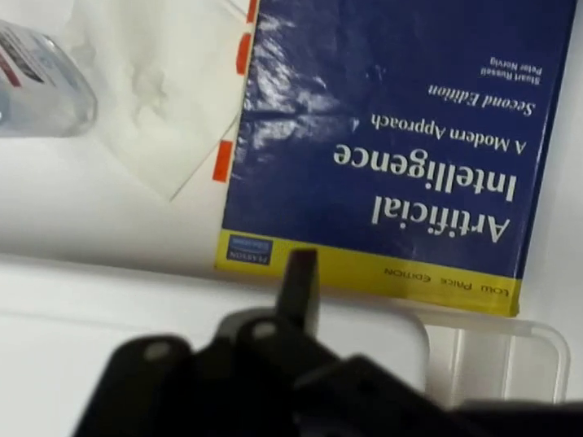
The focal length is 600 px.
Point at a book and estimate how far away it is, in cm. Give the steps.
Location: (400, 128)
Endpoints: (248, 66), (552, 118)
Size in the image = √((552 - 248)² + (118 - 66)²) = 308 px
Real size ≈ 18.0 cm
Depth = focal length × real size / size in the image = 600 × 18.0 / 308 = 35.1 cm
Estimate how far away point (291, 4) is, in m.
0.34
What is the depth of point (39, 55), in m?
0.33
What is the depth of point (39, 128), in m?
0.32
